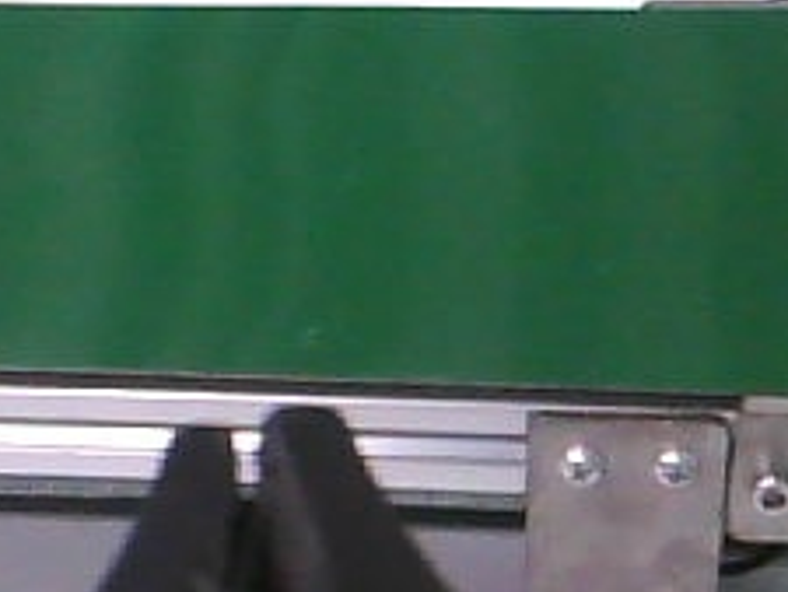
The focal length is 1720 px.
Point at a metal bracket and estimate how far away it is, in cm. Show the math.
Position in the image: (621, 488)
Opposite edges: (530, 565), (716, 565)
Apparent span = 716 − 530 = 186 px
Actual span ≈ 3.2 cm
Depth = focal length × actual span ÷ apparent span = 1720 × 3.2 ÷ 186 = 29.6 cm
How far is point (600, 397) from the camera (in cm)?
29.7
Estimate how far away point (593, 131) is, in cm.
37.5
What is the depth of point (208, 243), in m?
0.342
